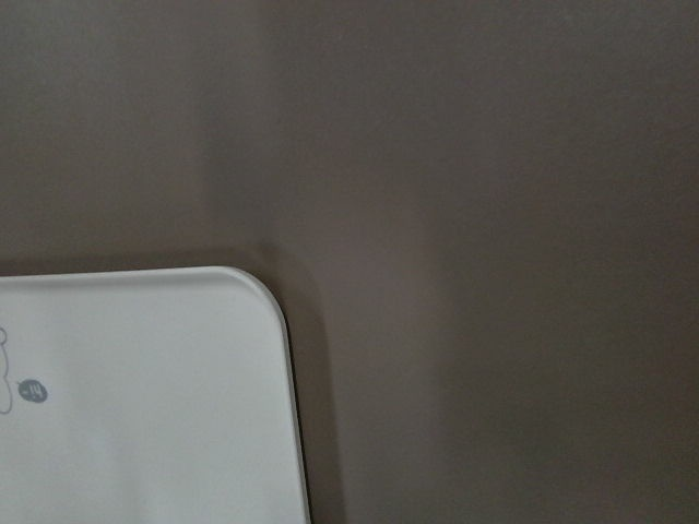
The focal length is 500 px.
Which of point (354, 20) or point (274, 356) is the shorter distance from the camera? Answer in a sentence.
Pretty sure it's point (354, 20).
Camera-to-point (629, 236) range? Roughly is fine. Tell me briefly.
Around 195 mm.
What's the camera's distance to point (546, 469)? Roughly is fine. Tell me briefly.
222 mm from the camera.
Guess how far point (492, 92) is from the lens. Roughly is fine. Answer in a sentence.
It's roughly 205 mm from the lens.
Range to point (381, 396)? Roughly is fine. Tell me briefly.
Somewhere near 246 mm.
Tell me the distance from the camera to point (555, 359). Roughly is fine. Tell me briefly.
About 213 mm from the camera.
How far would I have to move to get from point (555, 359) to point (546, 469) in a straight line? Roughly is fine. Answer in a sentence.
The distance is about 51 mm.
Estimate the true distance between point (492, 92) and point (629, 236). Roughly is fine. Tell me briefly.
Estimated: 78 mm.
